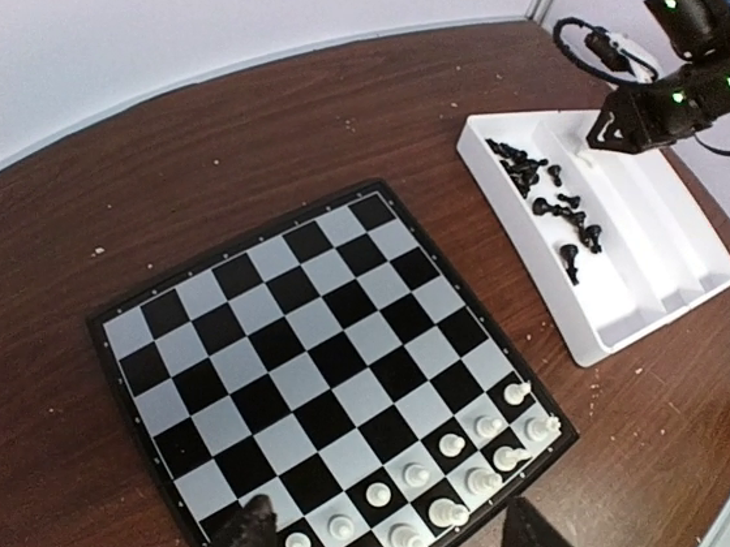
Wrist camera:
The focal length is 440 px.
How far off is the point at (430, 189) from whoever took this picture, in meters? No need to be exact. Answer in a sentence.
From the lens, the point at (430, 189) is about 0.42 metres away.
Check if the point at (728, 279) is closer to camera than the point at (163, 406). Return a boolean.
false
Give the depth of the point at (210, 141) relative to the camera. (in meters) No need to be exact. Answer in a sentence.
The camera depth at the point at (210, 141) is 0.41 metres.
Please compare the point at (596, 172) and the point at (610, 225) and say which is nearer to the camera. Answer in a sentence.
In the comparison between the point at (596, 172) and the point at (610, 225), the closer to the camera is the point at (610, 225).
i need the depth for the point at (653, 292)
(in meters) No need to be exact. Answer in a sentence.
Relative to the camera, the point at (653, 292) sits at a depth of 0.36 metres.
